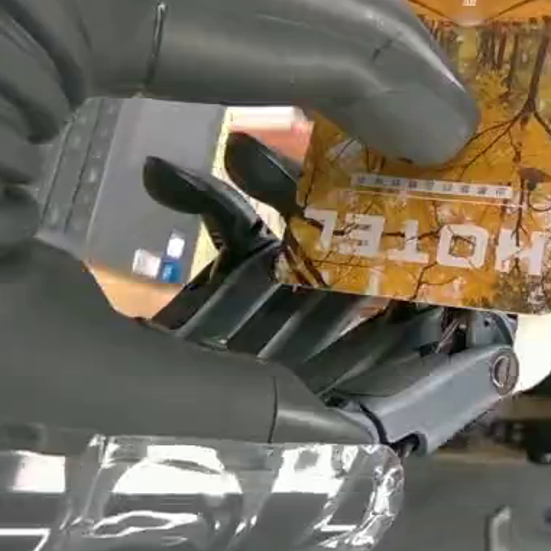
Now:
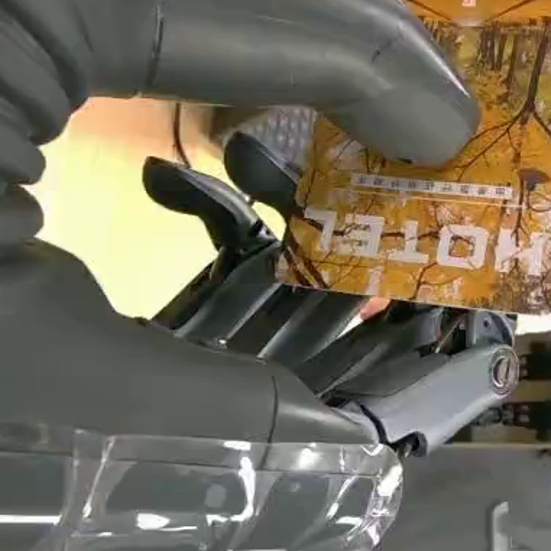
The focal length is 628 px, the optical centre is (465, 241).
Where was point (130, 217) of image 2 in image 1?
out of view
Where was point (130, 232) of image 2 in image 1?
out of view
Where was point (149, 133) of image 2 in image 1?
out of view
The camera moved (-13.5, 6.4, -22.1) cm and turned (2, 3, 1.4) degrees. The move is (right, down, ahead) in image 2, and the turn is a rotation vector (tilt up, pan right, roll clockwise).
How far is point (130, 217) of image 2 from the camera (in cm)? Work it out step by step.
In image 1: out of view, so can't triangulate
Estimated depth ≈ 47.7 cm
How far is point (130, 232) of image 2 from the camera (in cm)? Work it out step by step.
In image 1: out of view, so can't triangulate
Estimated depth ≈ 47.6 cm
